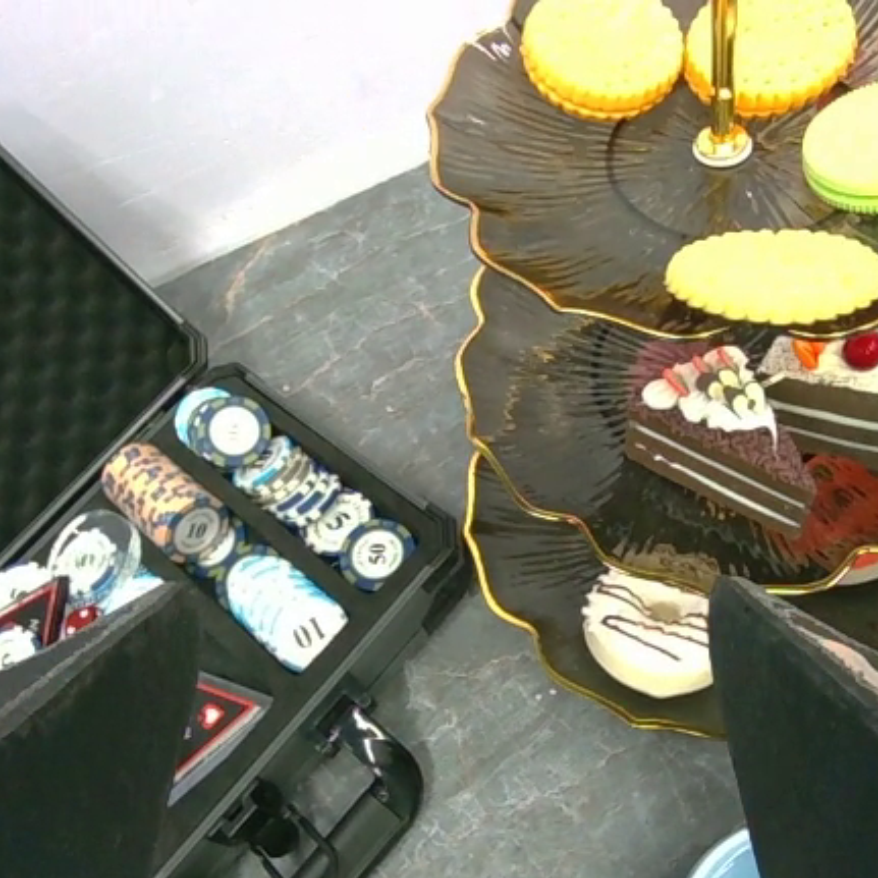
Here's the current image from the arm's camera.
- the white donut at x=650, y=630 offset left or right of the jaws: 85 mm to the right.
- the white donut at x=650, y=630 forward offset from fingertips along the gripper's axis: 115 mm.
